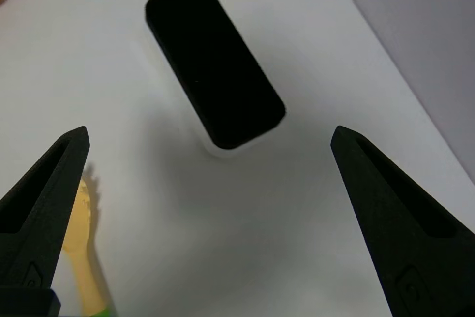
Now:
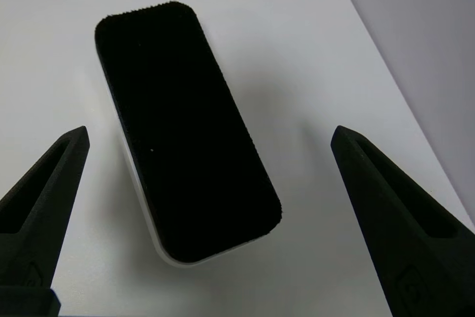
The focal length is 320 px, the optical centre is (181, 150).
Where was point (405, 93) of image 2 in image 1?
[371, 26]
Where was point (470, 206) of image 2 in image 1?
[423, 102]
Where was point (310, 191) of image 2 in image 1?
[304, 105]
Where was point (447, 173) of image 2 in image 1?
[406, 80]
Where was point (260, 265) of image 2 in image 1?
[274, 158]
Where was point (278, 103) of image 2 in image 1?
[274, 46]
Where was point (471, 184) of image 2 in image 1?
[421, 85]
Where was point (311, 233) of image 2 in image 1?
[308, 133]
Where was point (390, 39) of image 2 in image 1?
out of view
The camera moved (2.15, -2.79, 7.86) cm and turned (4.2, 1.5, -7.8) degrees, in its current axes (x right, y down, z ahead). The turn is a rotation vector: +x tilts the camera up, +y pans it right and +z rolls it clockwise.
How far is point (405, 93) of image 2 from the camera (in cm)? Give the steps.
In image 1: (371, 26)
Lens distortion: small
Corrected for the turn = (371, 26) rotated by (-4.2, -1.5, 7.8) degrees = (369, 79)
Shift in x = 369 - 405 = -36 px
Pixels from centre = 369 - 181 = 188 px
Depth = (focal length * move right - pixels from centre * move ahead) / shift = (320 * 2.15 - 188 * 7.86) / (-36) = (688 - 1477.68) / (-36) = -789.68 / (-36) = 21.9 cm
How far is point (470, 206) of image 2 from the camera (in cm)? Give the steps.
In image 1: (423, 102)
Lens distortion: small
Corrected for the turn = (423, 102) rotated by (-4.2, -1.5, 7.8) degrees = (412, 158)
Shift in x = 412 - 470 = -58 px
Pixels from centre = 412 - 181 = 231 px
Depth = (focal length * move right - pixels from centre * move ahead) / shift = (320 * 2.15 - 231 * 7.86) / (-58) = (688 - 1815.66) / (-58) = -1127.66 / (-58) = 19.4 cm
